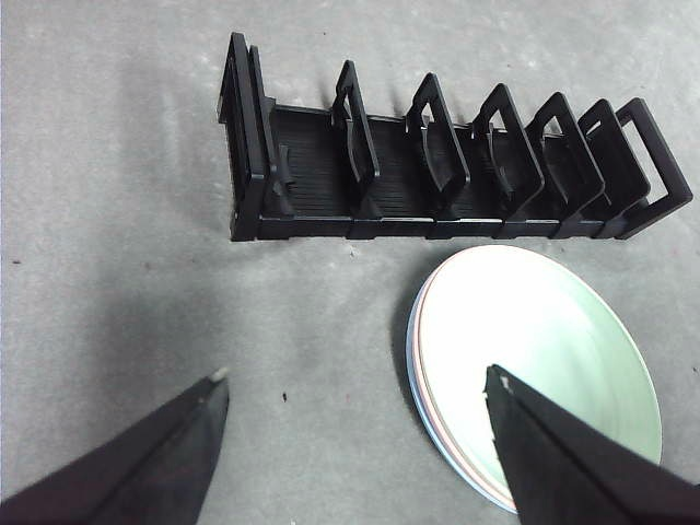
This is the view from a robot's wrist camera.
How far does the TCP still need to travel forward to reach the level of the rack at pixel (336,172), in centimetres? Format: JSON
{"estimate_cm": 30.4}
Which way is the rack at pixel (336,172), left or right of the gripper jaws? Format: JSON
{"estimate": "left"}
